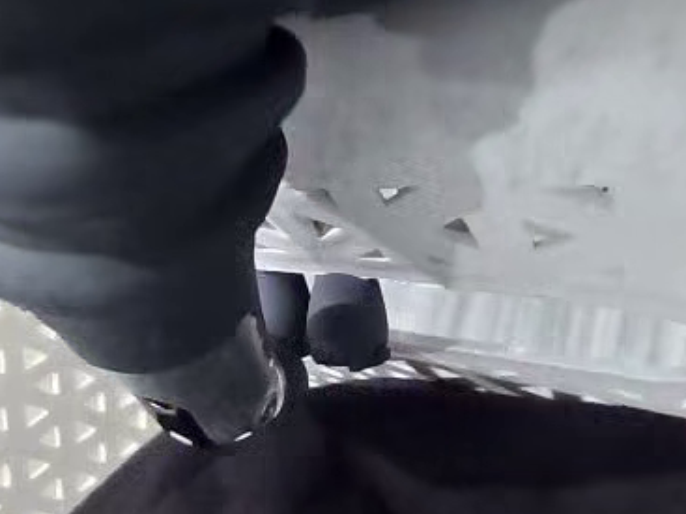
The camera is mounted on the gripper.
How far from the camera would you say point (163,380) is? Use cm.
About 7.9 cm from the camera.

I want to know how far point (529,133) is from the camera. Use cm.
Around 7.5 cm.

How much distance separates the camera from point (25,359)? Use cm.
16.9 cm from the camera.

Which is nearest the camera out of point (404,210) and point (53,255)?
It looks like point (53,255) is nearer.

